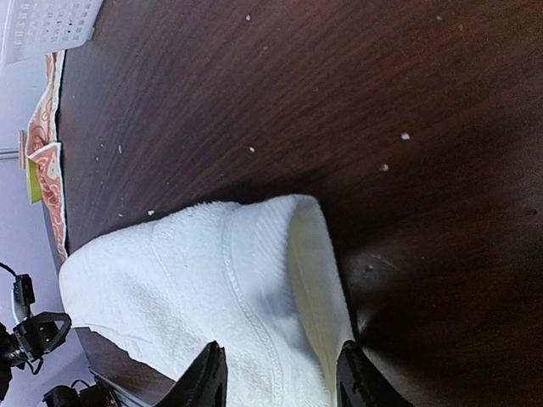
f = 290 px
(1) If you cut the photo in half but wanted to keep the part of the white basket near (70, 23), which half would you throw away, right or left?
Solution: right
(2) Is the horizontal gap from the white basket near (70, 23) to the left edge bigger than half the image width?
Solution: no
